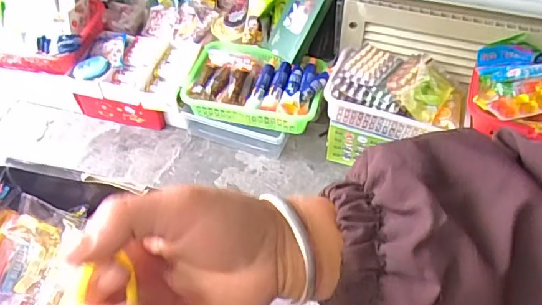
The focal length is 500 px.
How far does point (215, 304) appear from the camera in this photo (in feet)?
0.851

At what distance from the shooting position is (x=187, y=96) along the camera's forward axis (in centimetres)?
98.7

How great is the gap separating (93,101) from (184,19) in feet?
0.909

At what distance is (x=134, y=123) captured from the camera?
1.104 m

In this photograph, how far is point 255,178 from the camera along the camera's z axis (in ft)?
3.297

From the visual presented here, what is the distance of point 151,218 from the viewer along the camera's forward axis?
0.220m

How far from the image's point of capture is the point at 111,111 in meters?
1.080

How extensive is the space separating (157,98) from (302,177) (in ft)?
1.101

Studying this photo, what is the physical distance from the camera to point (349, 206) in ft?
0.887

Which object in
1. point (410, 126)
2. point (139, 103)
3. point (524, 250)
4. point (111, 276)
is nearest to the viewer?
point (111, 276)

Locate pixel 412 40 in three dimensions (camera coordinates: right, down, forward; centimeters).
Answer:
(28.0, -22.3, 98.6)

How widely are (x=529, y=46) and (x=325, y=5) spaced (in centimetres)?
38.5

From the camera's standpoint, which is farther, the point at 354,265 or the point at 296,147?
the point at 296,147

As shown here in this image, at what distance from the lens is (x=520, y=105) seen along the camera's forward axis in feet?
2.693

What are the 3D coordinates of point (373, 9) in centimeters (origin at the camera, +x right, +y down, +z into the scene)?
(20.1, -28.2, 97.7)

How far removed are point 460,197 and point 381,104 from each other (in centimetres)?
69.6

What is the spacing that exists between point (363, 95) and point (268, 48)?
0.251 metres

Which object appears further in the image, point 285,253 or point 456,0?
point 456,0

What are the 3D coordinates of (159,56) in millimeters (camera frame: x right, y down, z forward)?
(-241, -206, 1074)

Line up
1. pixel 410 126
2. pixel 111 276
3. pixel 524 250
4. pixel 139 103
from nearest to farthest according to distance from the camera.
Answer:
pixel 111 276, pixel 524 250, pixel 410 126, pixel 139 103

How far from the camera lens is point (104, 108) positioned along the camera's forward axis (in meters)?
1.071

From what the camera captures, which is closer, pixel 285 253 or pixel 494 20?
pixel 285 253

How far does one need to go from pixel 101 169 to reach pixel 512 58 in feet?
2.671
